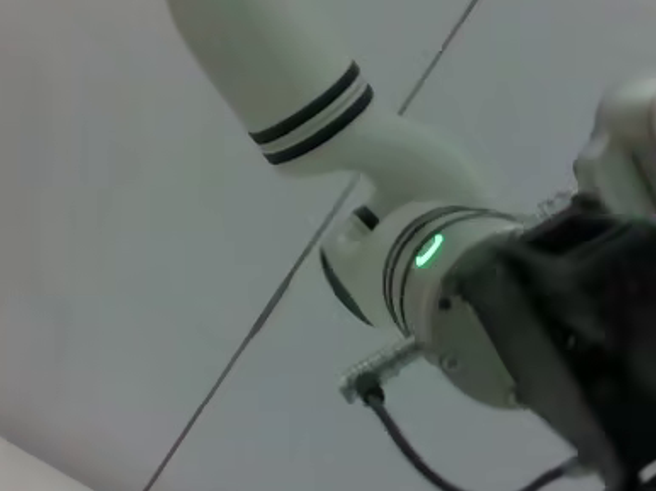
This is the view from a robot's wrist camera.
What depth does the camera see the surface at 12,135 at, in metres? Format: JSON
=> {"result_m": 0.740}
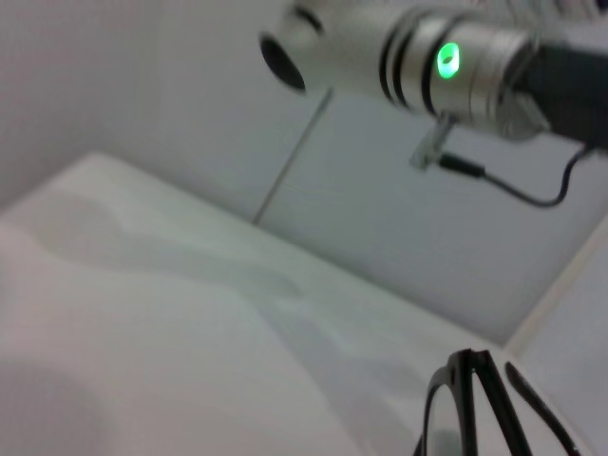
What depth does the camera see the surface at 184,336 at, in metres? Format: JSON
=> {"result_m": 0.419}
